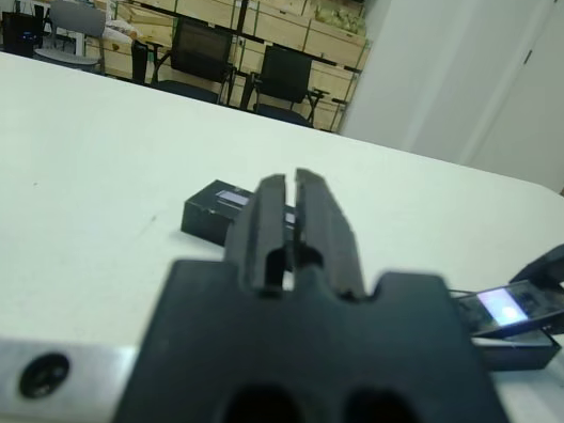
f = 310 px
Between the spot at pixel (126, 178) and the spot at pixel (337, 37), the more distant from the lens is the spot at pixel (337, 37).
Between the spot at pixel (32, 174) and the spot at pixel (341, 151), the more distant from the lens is the spot at pixel (341, 151).
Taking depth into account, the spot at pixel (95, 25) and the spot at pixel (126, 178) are 7.7ft apart.
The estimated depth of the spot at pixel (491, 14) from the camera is 7.5ft.
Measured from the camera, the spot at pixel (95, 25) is 6.7ft away.
